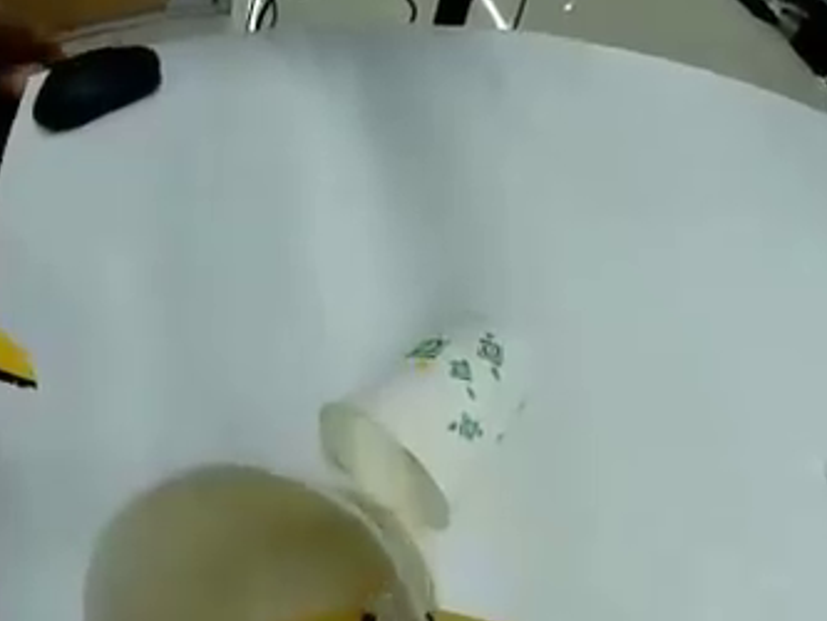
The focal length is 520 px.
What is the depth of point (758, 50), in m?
2.070
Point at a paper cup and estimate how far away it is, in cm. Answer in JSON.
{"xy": [408, 440], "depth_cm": 18.8}
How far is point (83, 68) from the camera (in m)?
0.285
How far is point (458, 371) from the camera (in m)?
0.211
